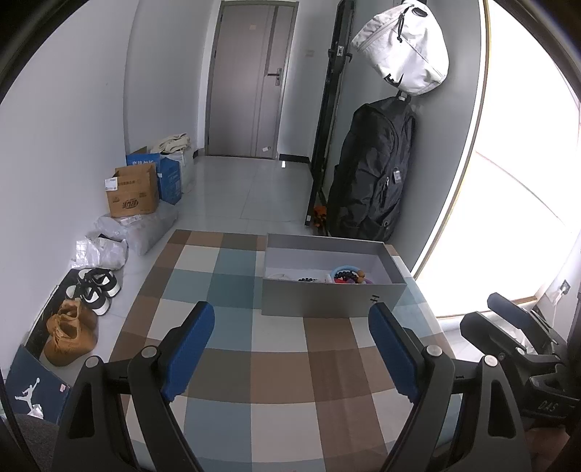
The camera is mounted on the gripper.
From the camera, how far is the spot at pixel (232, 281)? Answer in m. I'd estimate 0.311 m.
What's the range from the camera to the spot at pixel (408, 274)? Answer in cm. Roughly 36.9 cm from the viewpoint.
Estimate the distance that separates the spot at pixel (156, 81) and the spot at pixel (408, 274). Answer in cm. They're about 179.9 cm apart.
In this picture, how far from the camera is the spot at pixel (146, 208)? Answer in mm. It's 941 mm away.
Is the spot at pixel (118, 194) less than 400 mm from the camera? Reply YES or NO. NO
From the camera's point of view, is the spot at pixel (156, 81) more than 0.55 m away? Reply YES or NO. YES
